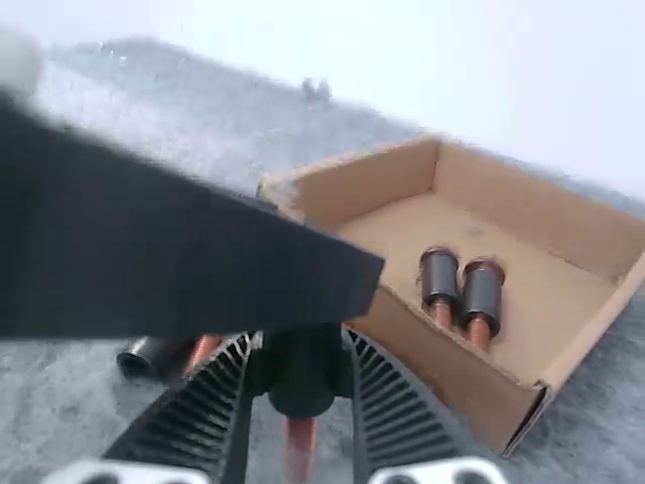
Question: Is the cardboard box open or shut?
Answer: The cardboard box is open at the top.

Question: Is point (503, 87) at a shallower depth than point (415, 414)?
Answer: no

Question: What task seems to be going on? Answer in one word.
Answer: Packing

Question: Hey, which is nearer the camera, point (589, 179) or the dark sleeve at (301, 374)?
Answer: the dark sleeve at (301, 374)

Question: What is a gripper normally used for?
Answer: Grasping and moving objects

